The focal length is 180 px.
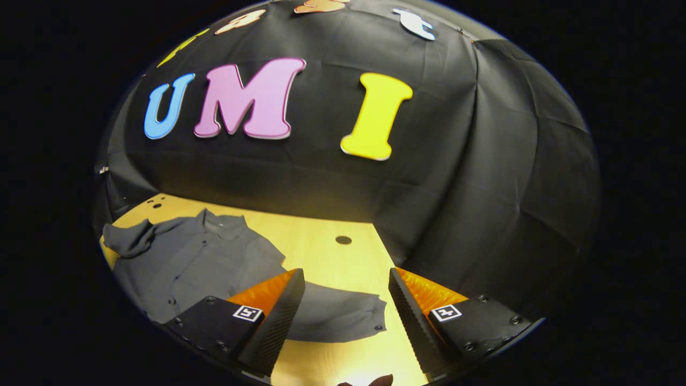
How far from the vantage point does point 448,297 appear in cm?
7.5

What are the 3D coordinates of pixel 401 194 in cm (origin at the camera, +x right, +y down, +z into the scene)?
(20.3, -1.2, 58.4)

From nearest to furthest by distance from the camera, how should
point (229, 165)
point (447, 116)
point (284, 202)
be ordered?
point (447, 116)
point (229, 165)
point (284, 202)

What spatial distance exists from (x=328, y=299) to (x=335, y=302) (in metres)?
0.02

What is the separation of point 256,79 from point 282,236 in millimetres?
524

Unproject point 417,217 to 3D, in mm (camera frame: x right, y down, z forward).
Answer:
(287, 87, 625)

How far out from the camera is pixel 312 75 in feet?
1.03

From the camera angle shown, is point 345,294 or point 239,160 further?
point 239,160

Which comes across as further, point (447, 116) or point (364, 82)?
point (447, 116)

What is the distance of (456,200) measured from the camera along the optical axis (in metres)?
0.48

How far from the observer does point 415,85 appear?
0.35 meters

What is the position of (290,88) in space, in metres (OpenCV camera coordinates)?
(-0.134, -0.311, 0.335)

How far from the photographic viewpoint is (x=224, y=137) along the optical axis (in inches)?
15.94

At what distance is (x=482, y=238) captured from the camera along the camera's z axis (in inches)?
15.51

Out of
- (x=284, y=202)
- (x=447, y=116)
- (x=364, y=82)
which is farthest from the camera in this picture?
(x=284, y=202)

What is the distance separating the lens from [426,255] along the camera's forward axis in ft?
1.81

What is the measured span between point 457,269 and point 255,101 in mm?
842

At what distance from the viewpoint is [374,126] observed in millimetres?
436

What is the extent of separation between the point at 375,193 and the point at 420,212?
0.664 feet

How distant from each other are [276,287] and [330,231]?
1.572 feet

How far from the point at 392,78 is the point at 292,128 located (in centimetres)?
31.3

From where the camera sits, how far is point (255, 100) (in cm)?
33.9

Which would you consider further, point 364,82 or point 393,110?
point 393,110
